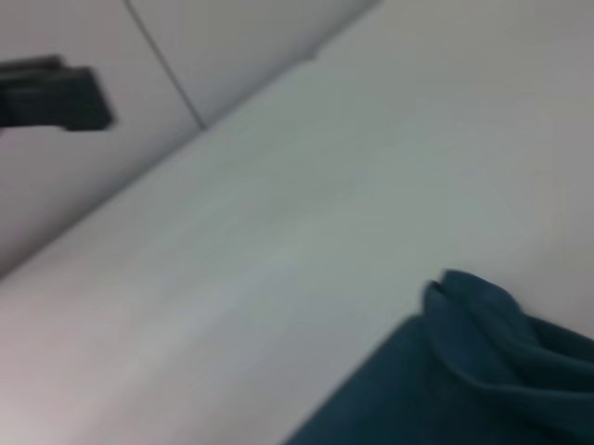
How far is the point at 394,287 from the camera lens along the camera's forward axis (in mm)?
357

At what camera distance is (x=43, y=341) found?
0.49m

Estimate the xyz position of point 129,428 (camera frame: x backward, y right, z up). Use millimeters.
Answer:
(-373, -114, -135)

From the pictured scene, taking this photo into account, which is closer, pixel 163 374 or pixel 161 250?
pixel 163 374

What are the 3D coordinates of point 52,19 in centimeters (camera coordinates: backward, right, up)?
(-56.8, -25.0, 20.4)

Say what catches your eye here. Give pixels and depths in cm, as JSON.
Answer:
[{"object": "shirt", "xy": [483, 372], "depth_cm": 28.4}]

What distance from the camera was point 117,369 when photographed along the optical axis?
1.380 feet

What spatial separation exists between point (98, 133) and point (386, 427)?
489 mm

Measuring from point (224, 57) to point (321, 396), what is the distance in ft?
1.58

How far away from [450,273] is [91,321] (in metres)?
0.31

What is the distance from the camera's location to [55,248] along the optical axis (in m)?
0.60

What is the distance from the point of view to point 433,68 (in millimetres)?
548

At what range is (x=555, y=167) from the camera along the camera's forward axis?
37.7cm

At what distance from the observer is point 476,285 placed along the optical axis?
12.62 inches

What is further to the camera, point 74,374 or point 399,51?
point 399,51

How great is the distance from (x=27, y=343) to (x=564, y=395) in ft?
1.42

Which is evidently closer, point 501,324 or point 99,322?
point 501,324

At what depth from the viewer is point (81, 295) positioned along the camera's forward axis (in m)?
0.52
